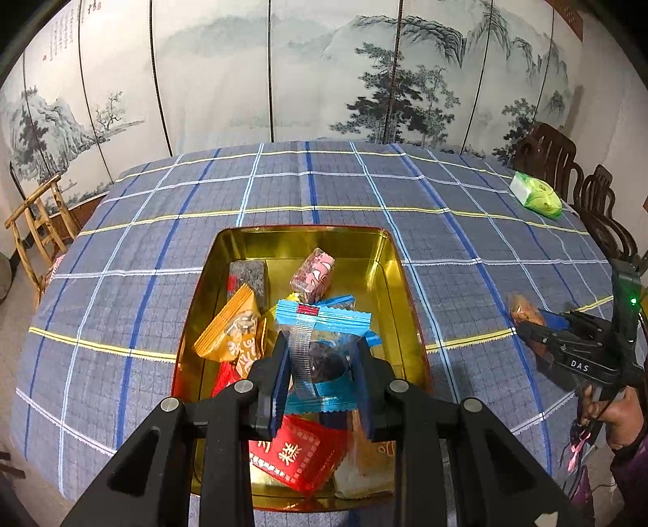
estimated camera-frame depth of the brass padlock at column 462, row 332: not visible
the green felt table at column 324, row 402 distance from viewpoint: green felt table not visible
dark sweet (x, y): column 320, row 357
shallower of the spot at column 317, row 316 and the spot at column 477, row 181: the spot at column 317, row 316
